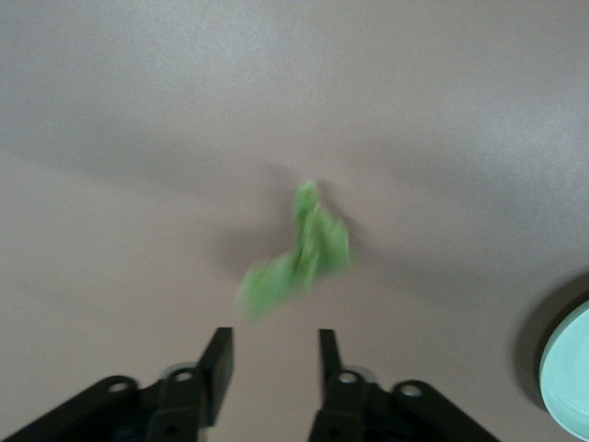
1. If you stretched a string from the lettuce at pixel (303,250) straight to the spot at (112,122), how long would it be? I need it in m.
0.213 metres
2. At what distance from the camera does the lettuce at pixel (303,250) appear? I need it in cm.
33.9 centimetres
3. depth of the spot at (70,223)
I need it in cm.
36.7 centimetres
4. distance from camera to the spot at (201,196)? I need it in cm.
34.3 centimetres
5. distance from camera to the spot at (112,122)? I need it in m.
0.327 metres
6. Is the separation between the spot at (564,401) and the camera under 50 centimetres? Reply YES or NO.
YES
